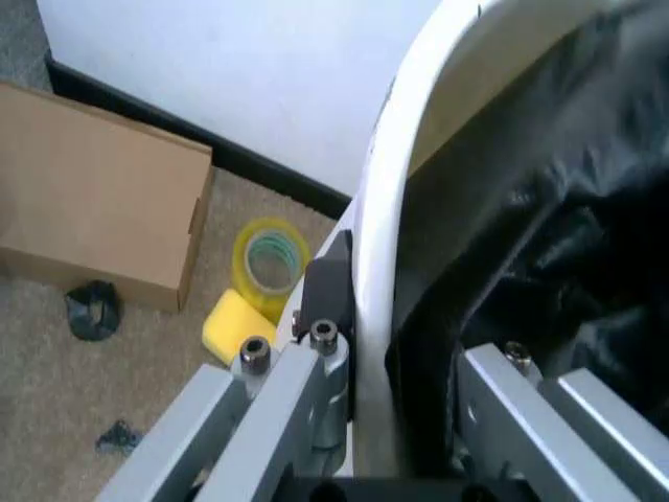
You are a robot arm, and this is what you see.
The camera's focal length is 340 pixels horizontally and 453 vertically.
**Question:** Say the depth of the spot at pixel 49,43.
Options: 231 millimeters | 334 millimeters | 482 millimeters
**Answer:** 482 millimeters

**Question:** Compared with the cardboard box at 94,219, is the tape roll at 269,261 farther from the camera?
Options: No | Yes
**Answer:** Yes

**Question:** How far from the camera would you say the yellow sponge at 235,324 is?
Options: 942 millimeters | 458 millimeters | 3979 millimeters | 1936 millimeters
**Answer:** 458 millimeters

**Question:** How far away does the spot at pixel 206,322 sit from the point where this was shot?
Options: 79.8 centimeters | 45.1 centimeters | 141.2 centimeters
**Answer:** 45.1 centimeters

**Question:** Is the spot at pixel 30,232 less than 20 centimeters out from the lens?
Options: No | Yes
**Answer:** No

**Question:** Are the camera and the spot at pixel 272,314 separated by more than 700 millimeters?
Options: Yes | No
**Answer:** No

